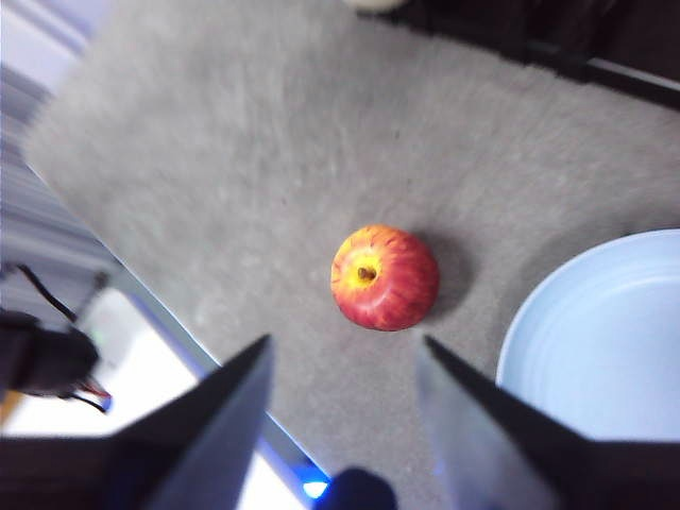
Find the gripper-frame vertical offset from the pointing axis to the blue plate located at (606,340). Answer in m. Down by 0.086 metres.
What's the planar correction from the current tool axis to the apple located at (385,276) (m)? Right by 0.024 metres and down by 0.053 metres.
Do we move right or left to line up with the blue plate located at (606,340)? Right.
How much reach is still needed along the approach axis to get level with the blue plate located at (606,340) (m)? Approx. 0.143 metres.
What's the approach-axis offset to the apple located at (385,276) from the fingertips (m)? Approx. 0.167 metres.
